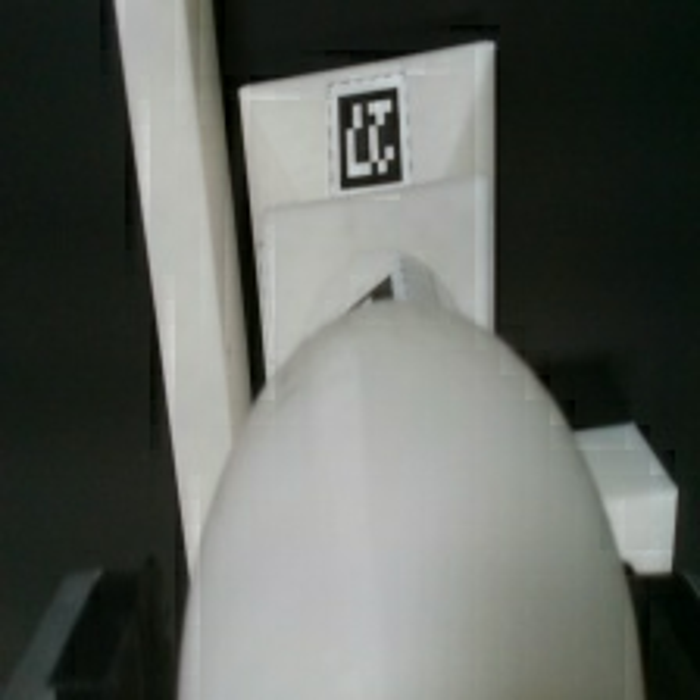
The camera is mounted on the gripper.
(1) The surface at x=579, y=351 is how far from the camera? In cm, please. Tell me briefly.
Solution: The surface at x=579, y=351 sits 19.3 centimeters from the camera.
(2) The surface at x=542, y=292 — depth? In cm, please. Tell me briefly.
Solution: The surface at x=542, y=292 sits 18.8 centimeters from the camera.
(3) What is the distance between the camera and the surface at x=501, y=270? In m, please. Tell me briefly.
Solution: The camera is separated from the surface at x=501, y=270 by 0.187 meters.
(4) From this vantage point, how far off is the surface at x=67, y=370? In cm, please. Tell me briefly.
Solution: Seen from the camera, the surface at x=67, y=370 lies at a depth of 19.5 centimeters.
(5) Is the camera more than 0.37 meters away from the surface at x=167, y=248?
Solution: nope
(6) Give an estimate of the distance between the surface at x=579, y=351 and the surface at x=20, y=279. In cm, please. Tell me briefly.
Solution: Straight-line distance, the surface at x=579, y=351 to the surface at x=20, y=279: 21.6 centimeters.
